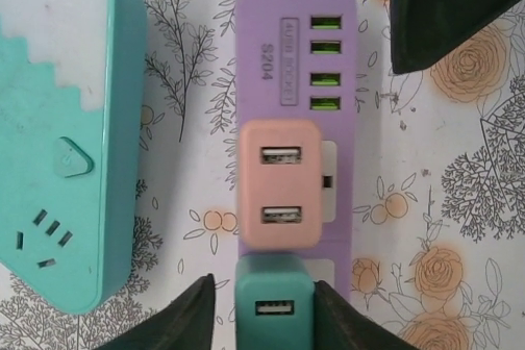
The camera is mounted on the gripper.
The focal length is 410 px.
Input: Would a 0.4 inches slot accommodate the pink plug at column 281, row 184 widthwise?
Output: No
Input: how long the pink plug at column 281, row 184 is in inches? Digits only.
Output: 1.6
Input: Please report the distance between the lens and the purple power strip at column 275, row 101. I need it in inches. Digits only.
Output: 6.5
Input: Please compute the straight-line distance between the teal plug at column 275, row 331 and the floral bench at column 473, row 195. I need it in inches. Digits only.
Output: 5.5
Input: depth of the turquoise triangular strip at column 25, row 144
I need it in inches. Digits only.
Output: 6.0
